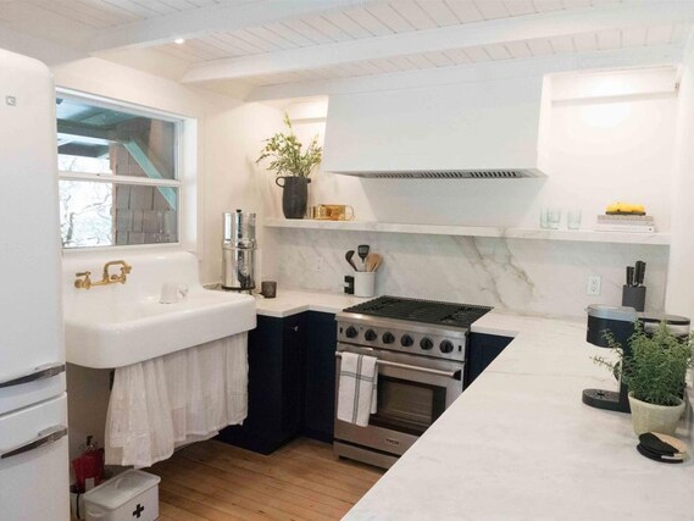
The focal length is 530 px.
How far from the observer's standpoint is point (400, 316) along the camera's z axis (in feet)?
9.60

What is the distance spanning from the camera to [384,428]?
2914 mm

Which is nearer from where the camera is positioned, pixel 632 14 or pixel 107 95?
pixel 632 14

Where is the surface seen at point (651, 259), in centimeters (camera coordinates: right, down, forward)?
(162, -1, 281)

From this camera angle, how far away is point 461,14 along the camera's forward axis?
7.07ft

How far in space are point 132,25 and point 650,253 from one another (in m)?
2.82

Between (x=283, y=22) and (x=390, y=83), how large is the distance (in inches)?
37.4

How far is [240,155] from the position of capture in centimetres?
353

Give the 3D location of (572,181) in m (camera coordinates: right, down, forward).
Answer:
(1.27, -0.45, 2.99)

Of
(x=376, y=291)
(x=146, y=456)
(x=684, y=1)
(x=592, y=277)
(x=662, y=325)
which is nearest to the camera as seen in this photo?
(x=662, y=325)

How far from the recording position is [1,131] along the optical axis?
5.12 ft

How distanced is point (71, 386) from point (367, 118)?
2.15 meters

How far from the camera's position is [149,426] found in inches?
91.6

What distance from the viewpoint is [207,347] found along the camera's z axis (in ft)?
8.81

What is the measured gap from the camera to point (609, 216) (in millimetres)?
2779

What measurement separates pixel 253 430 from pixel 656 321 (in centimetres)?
231

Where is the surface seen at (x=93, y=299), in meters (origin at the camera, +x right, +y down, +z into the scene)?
(-1.24, 0.19, 2.55)

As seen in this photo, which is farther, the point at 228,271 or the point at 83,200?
the point at 228,271

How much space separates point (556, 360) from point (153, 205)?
7.66ft

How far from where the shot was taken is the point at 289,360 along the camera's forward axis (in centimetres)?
307

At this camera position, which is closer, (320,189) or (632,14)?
(632,14)

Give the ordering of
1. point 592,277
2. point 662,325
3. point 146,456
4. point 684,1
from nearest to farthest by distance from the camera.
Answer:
point 662,325 < point 684,1 < point 146,456 < point 592,277

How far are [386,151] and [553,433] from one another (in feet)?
6.49
